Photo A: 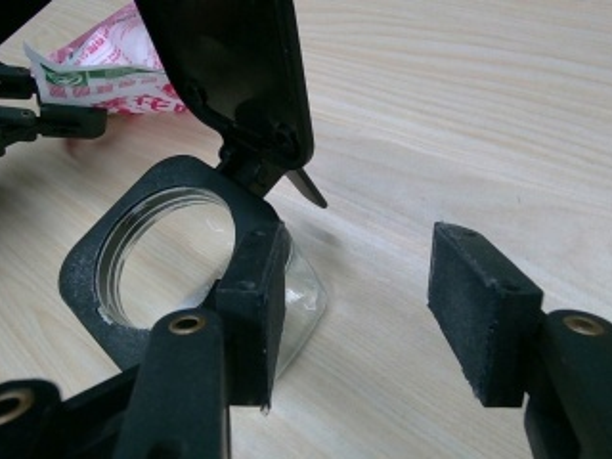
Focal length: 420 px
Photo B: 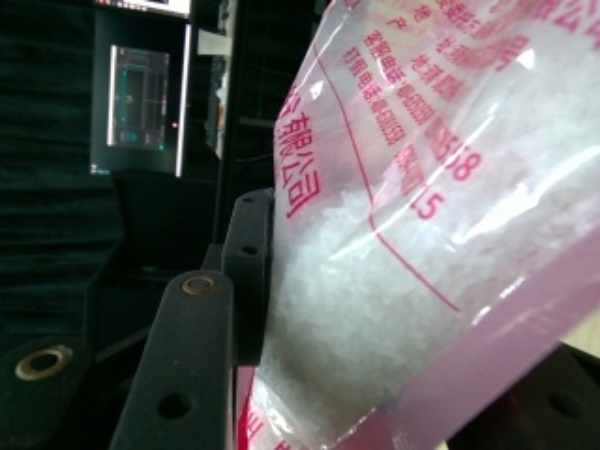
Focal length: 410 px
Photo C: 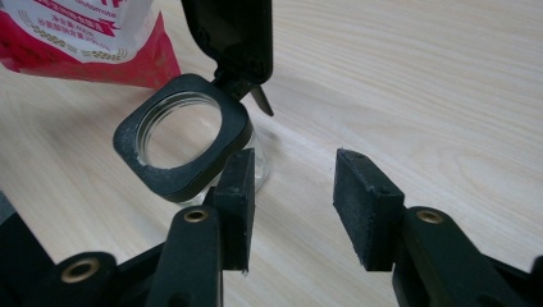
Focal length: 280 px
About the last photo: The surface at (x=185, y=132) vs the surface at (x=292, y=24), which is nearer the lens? surface at (x=185, y=132)
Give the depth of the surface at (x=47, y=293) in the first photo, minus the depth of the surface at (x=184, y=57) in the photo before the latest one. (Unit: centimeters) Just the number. -123.2
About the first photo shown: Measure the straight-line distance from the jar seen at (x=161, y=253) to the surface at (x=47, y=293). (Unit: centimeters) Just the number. 8.1
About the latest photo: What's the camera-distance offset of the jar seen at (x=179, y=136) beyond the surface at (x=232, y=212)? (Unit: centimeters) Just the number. 19.9
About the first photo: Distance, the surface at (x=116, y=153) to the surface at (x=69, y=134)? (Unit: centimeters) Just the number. 3.2
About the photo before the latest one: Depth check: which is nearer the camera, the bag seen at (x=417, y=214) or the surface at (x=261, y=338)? bag seen at (x=417, y=214)
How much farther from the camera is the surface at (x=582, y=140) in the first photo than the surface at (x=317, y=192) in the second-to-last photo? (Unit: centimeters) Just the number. 12.9
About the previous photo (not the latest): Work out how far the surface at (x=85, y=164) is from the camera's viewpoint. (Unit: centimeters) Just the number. 184.7
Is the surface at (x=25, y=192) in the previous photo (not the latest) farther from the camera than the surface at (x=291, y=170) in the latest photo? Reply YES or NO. YES
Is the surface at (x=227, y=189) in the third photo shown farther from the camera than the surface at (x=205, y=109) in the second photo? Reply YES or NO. NO
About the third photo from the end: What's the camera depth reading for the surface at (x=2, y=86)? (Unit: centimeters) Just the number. 29.3
